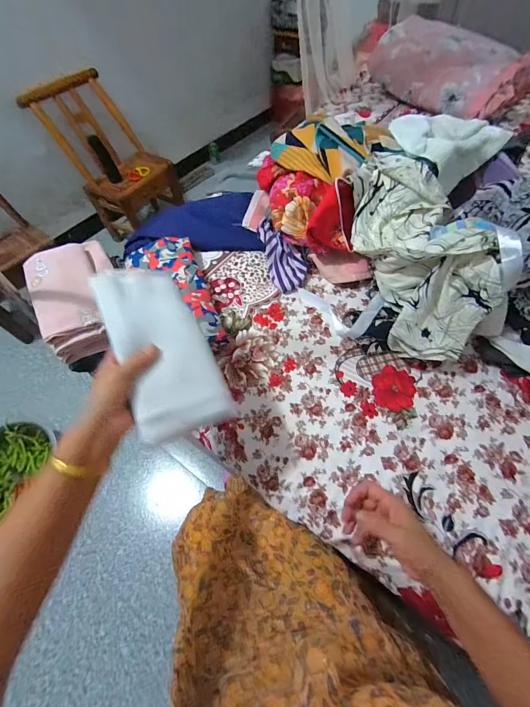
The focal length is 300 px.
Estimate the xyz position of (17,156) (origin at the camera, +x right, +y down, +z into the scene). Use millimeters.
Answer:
(-969, -772, 1167)

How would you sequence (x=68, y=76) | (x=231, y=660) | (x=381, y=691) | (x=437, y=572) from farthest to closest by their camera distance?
(x=68, y=76)
(x=231, y=660)
(x=437, y=572)
(x=381, y=691)

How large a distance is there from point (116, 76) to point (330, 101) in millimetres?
1494

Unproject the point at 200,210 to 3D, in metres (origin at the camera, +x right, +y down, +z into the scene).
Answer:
(-0.174, -0.383, 0.800)

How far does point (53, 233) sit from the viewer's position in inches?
50.93

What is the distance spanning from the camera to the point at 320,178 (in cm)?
63.4

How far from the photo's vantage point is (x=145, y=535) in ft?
2.759

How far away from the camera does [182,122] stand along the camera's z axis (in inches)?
81.93

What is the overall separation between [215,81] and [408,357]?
2.383 metres

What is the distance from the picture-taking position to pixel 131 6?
1.636 m

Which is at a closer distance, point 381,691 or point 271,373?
point 381,691

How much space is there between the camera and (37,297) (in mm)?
558

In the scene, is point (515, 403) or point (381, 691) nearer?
point (381, 691)

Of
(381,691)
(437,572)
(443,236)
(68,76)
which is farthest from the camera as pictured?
(68,76)

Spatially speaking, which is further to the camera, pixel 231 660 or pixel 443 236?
pixel 443 236

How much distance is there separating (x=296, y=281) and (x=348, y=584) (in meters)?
0.550

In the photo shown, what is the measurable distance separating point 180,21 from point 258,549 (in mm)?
2647

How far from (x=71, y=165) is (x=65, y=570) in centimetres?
149.7

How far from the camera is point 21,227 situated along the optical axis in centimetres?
120.2

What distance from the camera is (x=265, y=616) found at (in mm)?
418

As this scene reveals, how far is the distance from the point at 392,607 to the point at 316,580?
17.8cm

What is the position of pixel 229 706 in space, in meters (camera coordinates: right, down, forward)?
(-0.041, 0.406, 0.343)

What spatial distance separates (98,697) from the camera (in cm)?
66.4
